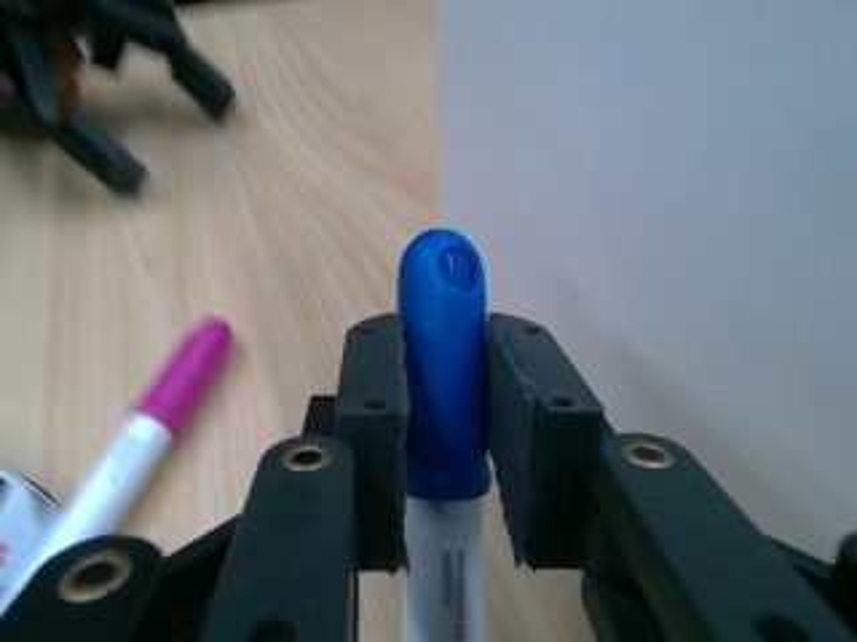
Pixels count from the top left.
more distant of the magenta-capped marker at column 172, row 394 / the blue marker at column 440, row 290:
The magenta-capped marker.
